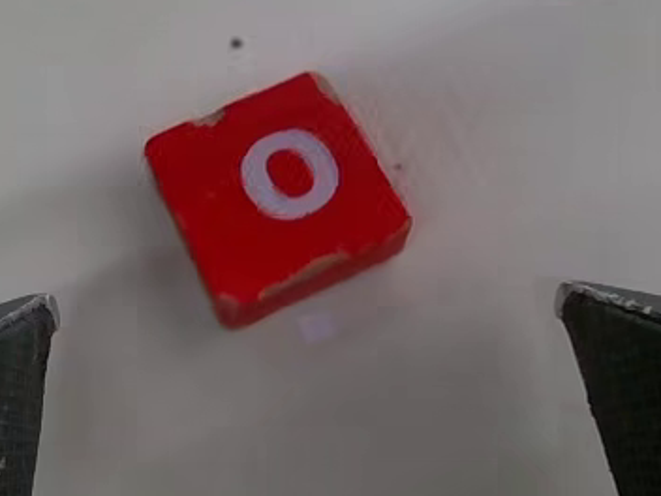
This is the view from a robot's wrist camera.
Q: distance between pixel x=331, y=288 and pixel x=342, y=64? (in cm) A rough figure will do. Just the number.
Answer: 4
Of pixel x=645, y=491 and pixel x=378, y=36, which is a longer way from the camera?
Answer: pixel x=378, y=36
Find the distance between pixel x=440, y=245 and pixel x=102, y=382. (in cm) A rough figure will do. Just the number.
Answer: 6
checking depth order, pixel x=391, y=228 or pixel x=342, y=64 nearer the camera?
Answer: pixel x=391, y=228
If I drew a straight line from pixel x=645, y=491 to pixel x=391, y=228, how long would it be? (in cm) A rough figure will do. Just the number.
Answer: 5
